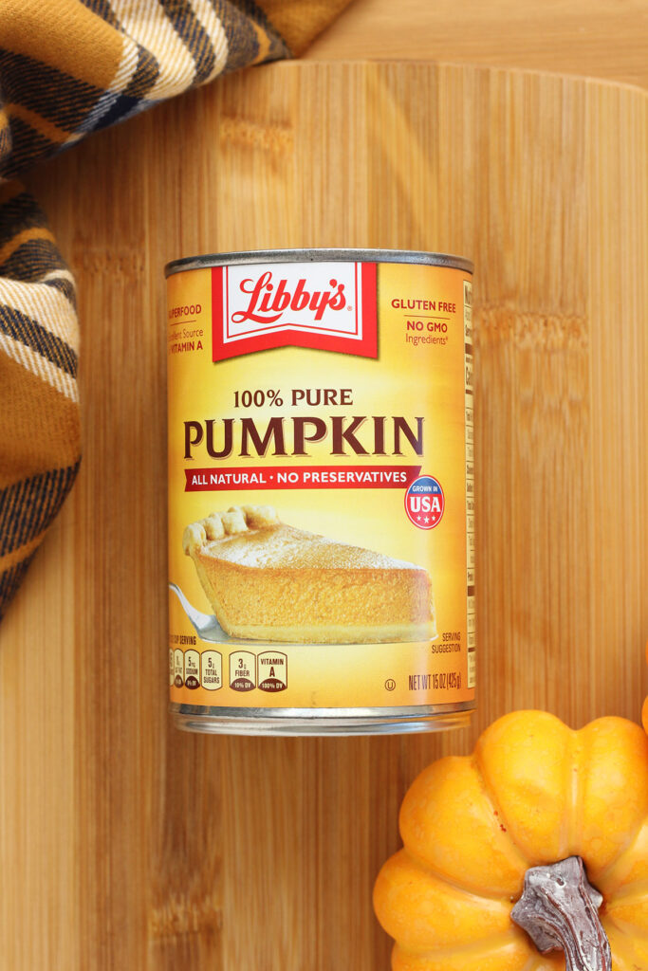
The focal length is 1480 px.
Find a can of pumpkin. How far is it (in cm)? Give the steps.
Location: (322, 490)
Edges: (318, 249), (322, 731)
Size in the image = √((322 − 318)² + (731 − 249)²) = 482 px
Actual size ≈ 11.5 cm
Depth = focal length × actual size / size in the image = 1480 × 11.5 / 482 = 35.3 cm
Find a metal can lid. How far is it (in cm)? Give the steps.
Location: (319, 257)
Edges: (167, 264), (471, 260)
Size in the image = √((471 − 167)² + (264 − 260)²) = 304 px
Actual size ≈ 7.3 cm
Depth = focal length × actual size / size in the image = 1480 × 7.3 / 304 = 35.5 cm
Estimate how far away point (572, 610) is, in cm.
41.3
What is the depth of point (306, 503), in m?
0.351
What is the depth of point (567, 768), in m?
0.367
